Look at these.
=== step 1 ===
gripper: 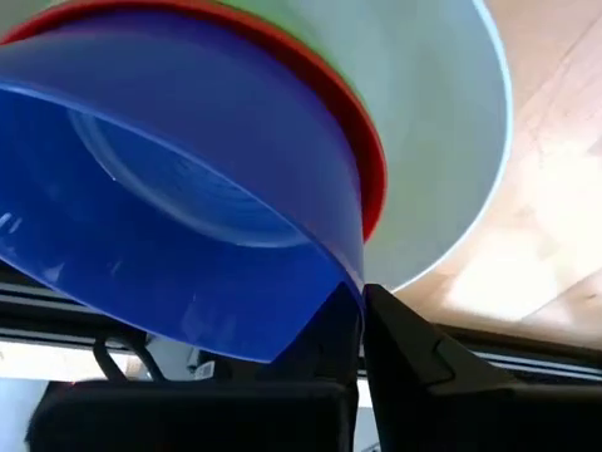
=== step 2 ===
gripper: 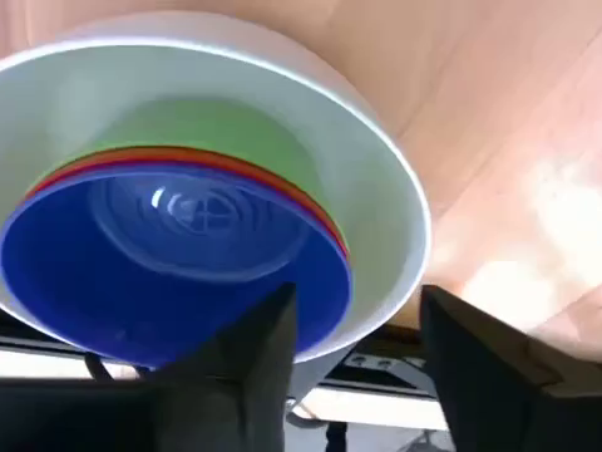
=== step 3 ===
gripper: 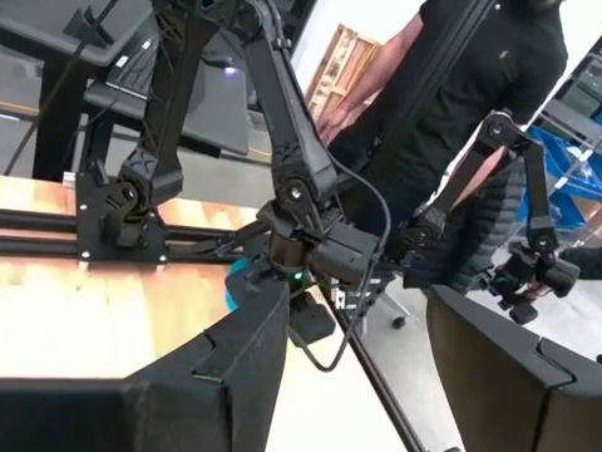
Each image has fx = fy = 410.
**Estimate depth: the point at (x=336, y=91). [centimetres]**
336.9 cm.

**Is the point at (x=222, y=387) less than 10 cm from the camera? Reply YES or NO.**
YES.

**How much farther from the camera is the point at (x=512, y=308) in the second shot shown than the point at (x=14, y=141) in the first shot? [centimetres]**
16.1 cm.

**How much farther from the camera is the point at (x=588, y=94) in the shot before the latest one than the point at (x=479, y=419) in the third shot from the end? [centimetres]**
11.8 cm.

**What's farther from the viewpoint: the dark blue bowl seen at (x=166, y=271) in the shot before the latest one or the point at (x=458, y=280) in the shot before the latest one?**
The point at (x=458, y=280) in the shot before the latest one.

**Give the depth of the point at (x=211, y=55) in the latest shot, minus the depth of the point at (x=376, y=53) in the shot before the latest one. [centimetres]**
113.5 cm.

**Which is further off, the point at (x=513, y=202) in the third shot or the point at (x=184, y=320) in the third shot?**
The point at (x=513, y=202) in the third shot.

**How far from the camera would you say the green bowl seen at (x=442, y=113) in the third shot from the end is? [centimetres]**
15.5 cm.

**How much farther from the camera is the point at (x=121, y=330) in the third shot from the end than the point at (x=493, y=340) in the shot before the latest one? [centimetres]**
21.2 cm.

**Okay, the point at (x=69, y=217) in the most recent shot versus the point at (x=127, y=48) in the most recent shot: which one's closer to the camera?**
The point at (x=69, y=217) in the most recent shot.

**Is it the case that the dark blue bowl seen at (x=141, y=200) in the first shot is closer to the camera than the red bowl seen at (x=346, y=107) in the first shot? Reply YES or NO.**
NO.

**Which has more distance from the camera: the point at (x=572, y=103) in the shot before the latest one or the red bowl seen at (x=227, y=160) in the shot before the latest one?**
The point at (x=572, y=103) in the shot before the latest one.

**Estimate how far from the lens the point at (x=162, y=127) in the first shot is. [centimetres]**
7.0 cm.

